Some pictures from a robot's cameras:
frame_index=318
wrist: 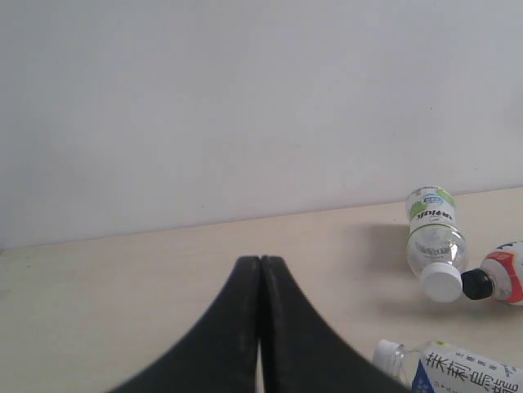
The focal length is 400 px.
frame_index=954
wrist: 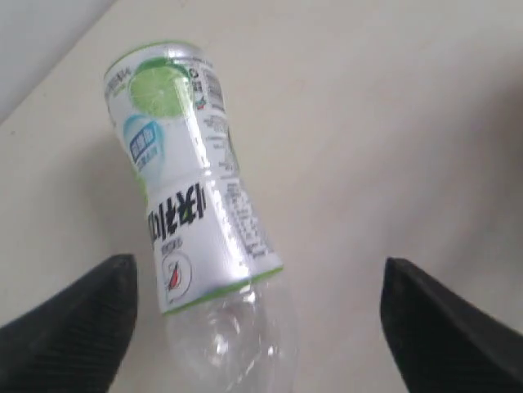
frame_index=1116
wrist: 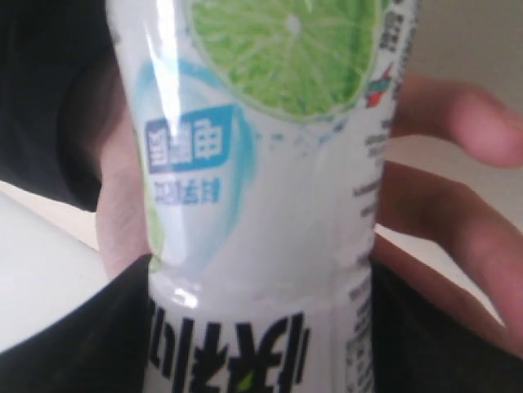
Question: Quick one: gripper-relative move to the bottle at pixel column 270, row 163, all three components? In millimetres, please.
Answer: 0 millimeters to the right / 47 millimeters up / 27 millimeters back

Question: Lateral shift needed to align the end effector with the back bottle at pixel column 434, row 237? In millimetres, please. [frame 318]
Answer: 196 millimeters to the right

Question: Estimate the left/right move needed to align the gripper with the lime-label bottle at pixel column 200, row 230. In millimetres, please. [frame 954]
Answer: 31 millimeters to the left

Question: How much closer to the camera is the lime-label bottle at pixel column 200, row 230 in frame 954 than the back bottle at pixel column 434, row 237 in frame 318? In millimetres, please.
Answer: 263 millimeters

